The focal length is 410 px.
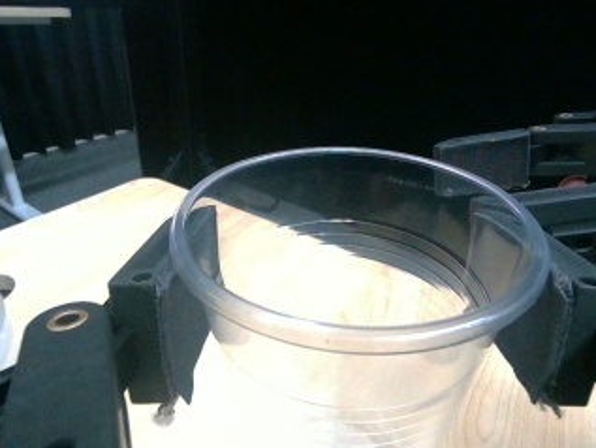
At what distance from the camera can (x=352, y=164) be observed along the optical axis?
4.64 inches

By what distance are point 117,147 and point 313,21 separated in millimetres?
1615

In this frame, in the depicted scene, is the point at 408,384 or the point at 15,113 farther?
the point at 15,113

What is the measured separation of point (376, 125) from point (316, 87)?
0.20 meters

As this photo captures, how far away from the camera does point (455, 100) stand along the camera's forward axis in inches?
35.92

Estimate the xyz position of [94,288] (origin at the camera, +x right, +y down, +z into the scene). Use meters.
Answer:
(-0.177, 0.057, 0.358)

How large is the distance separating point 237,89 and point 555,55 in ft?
2.77

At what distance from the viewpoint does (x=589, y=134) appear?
16.0cm

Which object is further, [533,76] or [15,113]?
[15,113]

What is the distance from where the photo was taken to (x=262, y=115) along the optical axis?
125.9cm

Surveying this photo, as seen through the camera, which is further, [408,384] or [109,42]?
[109,42]

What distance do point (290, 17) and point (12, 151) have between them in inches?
65.36

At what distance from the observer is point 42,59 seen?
196.6 centimetres

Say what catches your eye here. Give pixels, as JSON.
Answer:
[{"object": "clear plastic cup", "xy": [322, 388]}]

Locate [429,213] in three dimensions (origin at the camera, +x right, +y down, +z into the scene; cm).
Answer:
(3.5, -0.3, 10.9)

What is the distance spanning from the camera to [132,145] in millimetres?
2325

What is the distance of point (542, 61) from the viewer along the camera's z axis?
79.0 centimetres

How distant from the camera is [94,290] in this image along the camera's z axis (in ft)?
1.17
